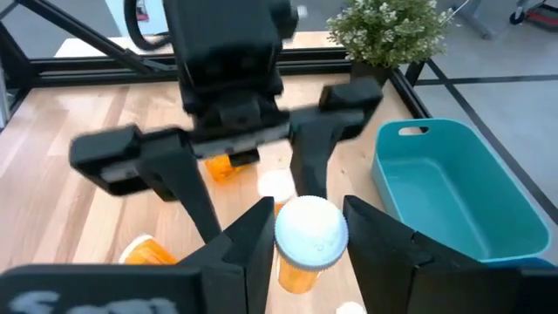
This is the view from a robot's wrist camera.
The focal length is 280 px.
[request] Work out which of the point at (506, 249) and the point at (20, 78) is closer to the camera.
[reply] The point at (506, 249), by the look of it.
[request] Work out which of the point at (413, 197) and the point at (551, 81) is closer to the camera.
[reply] The point at (413, 197), by the look of it.
[request] Work out which of the point at (312, 127) and the point at (165, 205) is closer to the camera.
[reply] The point at (312, 127), by the look of it.
[request] dist the point at (112, 142) to the point at (312, 127)?
[reply] Best guess: 107 mm.
[request] From where this photo was taken, how far away is the point at (112, 142)?
[reply] Looks like 145 mm.
[request] What's the distance between the point at (506, 249) and the point at (20, 78)?
[reply] It's about 821 mm.
